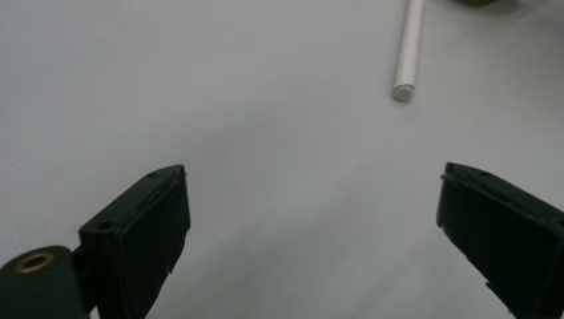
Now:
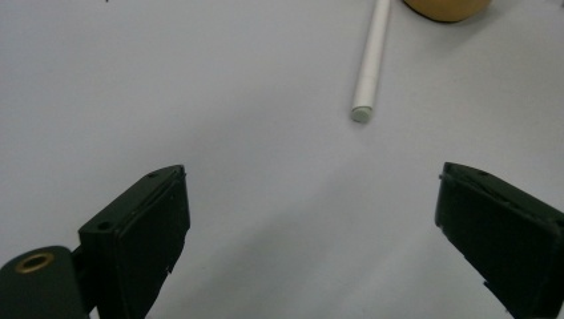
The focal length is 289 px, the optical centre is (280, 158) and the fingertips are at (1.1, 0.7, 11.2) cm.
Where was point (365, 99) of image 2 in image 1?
[406, 78]
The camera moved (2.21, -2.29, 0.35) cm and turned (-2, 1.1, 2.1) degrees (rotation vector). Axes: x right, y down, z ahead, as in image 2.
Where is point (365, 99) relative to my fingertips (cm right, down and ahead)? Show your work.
In image 1: (406, 78)
Lens distortion: small
Corrected for the turn = (406, 78) rotated by (2, -1.1, -2.1) degrees = (398, 63)
Shift in y = 63 - 99 = -36 px
Pixels from centre = 63 - 158 = -95 px
Depth = (focal length * move down - pixels from centre * move ahead) / shift = (289 * (-2.29) - (-95) * 0.35) / (-36) = (-661.81 - (-33.25)) / (-36) = -628.56 / (-36) = 17.5 cm
Right of the camera = (x - centre x) * depth / focal length = (365 - 280) * 17.5 / 289 = 5.1 cm
Down from the camera = (y - centre y) * depth / focal length = (99 - 158) * 17.5 / 289 = -3.6 cm
From the fingertips = (right, down, depth) - fingertips = (5.1, -3.6, 17.5) - (1.1, 0.7, 11.2) = (4.0, -4.3, 6.3) cm
If I closed now, would that point be between the fingertips? no
